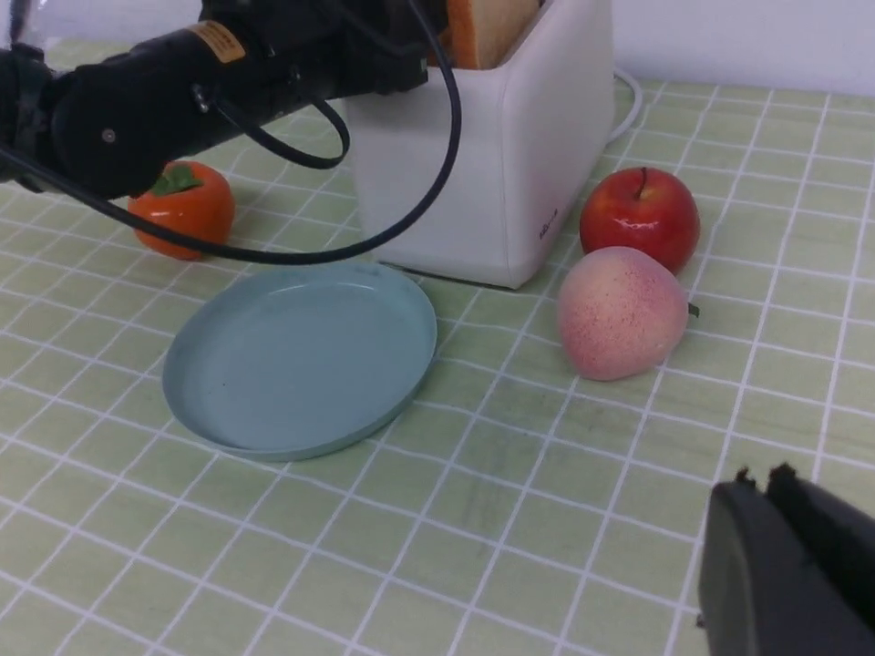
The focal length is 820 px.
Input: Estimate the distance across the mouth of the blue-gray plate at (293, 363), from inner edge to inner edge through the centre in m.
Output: 0.176 metres
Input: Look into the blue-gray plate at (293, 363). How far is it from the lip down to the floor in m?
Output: 0.014 metres
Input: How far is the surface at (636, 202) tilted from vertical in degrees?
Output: 72 deg
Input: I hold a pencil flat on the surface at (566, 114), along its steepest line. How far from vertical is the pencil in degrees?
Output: 0 deg
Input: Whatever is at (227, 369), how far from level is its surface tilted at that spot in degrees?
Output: 4 deg
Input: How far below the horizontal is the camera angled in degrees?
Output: 42 deg
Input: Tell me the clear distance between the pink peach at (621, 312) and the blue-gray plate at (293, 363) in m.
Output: 0.090 metres
